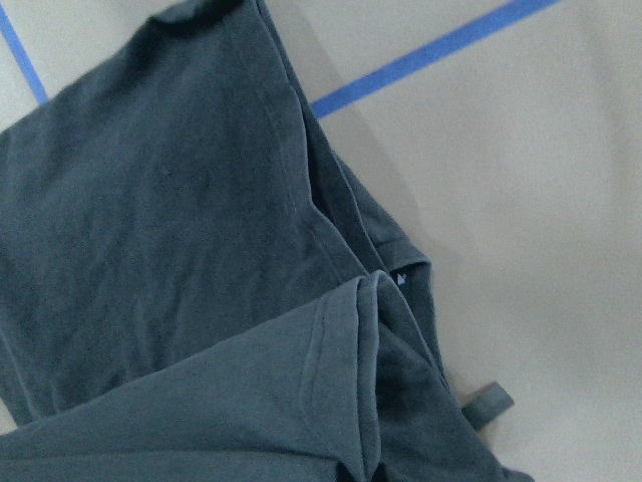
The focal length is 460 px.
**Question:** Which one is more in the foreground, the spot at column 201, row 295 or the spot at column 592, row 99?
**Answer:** spot at column 592, row 99

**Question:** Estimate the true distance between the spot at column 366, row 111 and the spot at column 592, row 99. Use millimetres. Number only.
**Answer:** 111

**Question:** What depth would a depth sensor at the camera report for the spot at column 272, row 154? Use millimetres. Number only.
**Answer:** 262

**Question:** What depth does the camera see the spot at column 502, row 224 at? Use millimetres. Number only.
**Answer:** 250

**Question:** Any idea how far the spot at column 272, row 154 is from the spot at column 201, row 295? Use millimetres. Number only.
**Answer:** 106

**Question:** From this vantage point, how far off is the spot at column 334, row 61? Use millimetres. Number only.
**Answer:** 251

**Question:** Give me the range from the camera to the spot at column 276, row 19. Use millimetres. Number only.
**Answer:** 253

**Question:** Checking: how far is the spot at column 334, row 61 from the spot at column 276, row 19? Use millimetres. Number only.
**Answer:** 40

